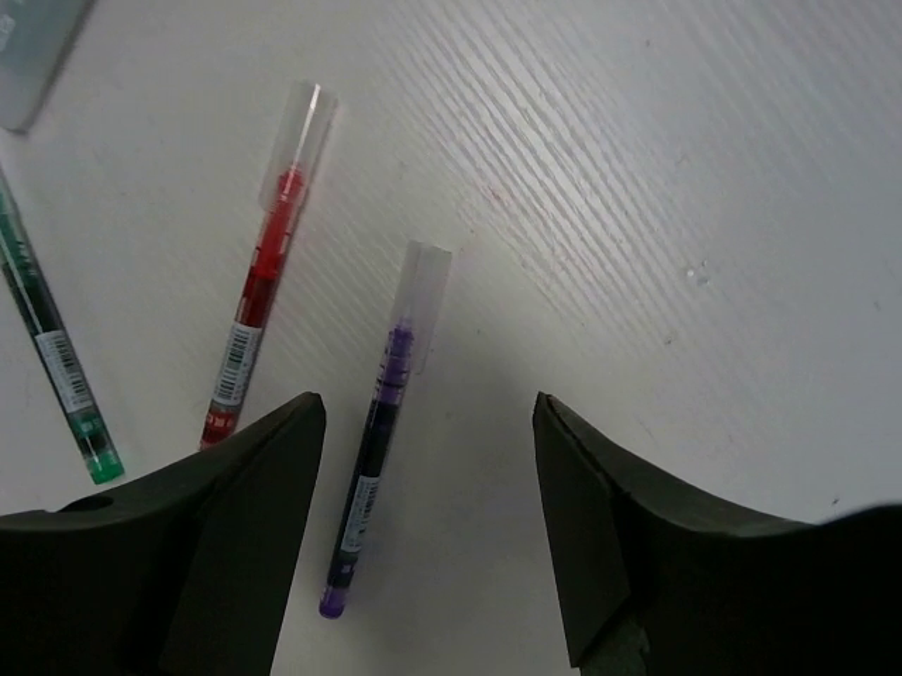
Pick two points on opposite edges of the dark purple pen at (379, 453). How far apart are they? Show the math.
True size ≈ 14.0 cm
Edge pixels: (339, 616), (431, 247)
Size in the image = sqrt((431 - 339)^2 + (616 - 247)^2) = 380 px
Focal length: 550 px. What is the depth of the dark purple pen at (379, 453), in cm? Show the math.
Depth = focal length * true size / size in the image = 550 * 14.0 / 380 = 20.3 cm
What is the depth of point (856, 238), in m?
0.179
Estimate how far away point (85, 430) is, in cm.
20.1
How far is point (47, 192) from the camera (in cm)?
19.7
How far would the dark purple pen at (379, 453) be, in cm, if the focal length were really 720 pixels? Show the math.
Depth = focal length * true size / size in the image = 720 * 14.0 / 380 = 26.5 cm
